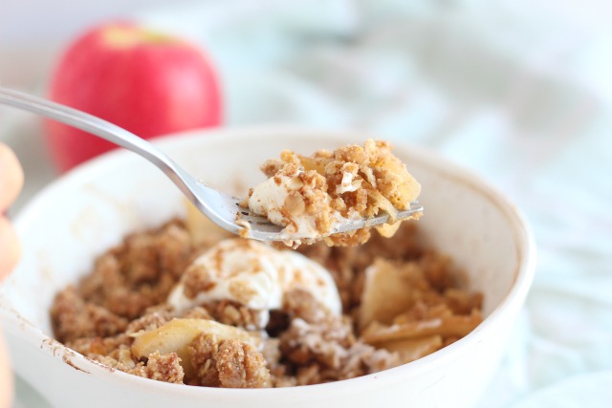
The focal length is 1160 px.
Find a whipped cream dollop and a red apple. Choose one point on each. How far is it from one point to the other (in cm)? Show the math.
Whipped cream dollop: at (251, 278), depth ≈ 32.9 cm
Red apple: at (131, 87), depth ≈ 44.5 cm
Offset across the image ≈ 8.4 cm
Depth offset = 44.5 - 32.9 = 11.6 cm
Total distance = sqrt(offset across the image^2 + depth offset^2) = sqrt(8.4^2 + 11.6^2) = 14.3 cm
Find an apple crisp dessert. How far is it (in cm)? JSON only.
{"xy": [265, 306], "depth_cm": 32.6}
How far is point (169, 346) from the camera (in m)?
0.30
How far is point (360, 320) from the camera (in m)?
0.35
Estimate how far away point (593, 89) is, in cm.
47.2
